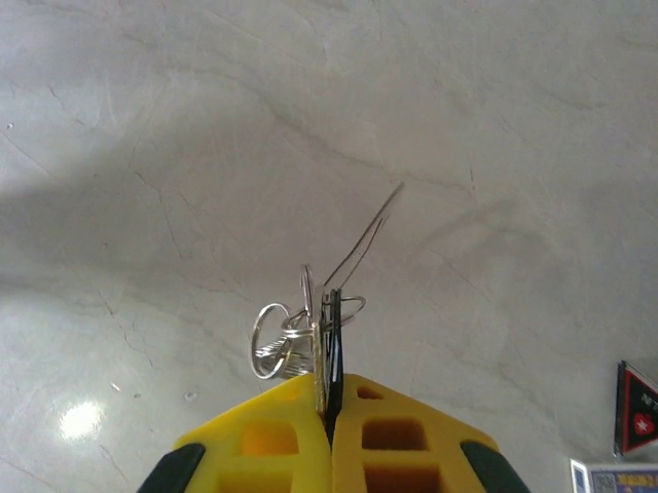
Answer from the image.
Input: Depth of the point at (206, 225) from the viewer? Round it. Use a full sentence.
Output: From the viewpoint of this photo, the point at (206, 225) is 32 cm away.
Input: Please report the distance between the lens and the point at (160, 34). Round it. Use a full sentence.
Output: Along the camera's viewing axis, the point at (160, 34) is 36 cm out.
Input: Quick one: depth of the point at (69, 127)? Round it. Use a full sentence.
Output: The z-distance from the camera to the point at (69, 127) is 34 cm.
Input: Quick one: depth of the point at (207, 290)? Round it. Use a full sentence.
Output: The distance between the lens and the point at (207, 290) is 32 cm.
